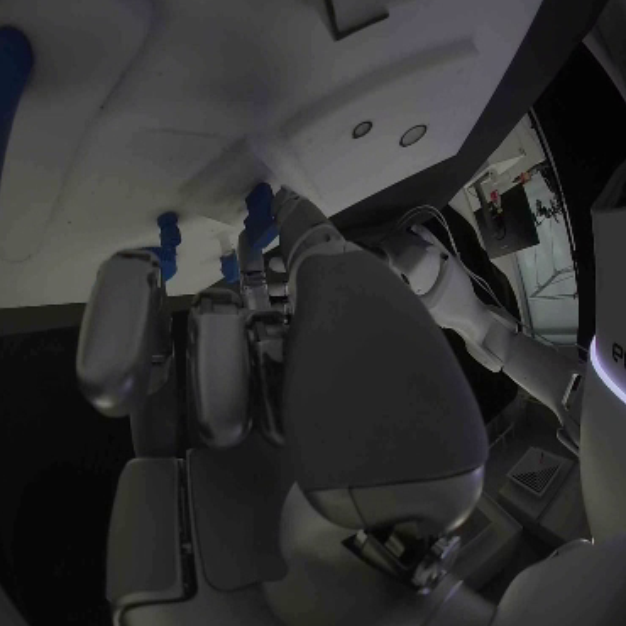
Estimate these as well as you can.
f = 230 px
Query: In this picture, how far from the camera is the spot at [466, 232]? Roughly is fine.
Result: approximately 121 cm
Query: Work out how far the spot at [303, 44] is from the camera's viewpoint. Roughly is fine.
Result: approximately 6 cm
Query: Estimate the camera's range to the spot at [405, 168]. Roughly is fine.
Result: approximately 19 cm
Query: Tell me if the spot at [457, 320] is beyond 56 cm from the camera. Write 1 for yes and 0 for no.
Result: 0
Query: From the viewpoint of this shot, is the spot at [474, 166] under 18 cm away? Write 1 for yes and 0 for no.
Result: 0
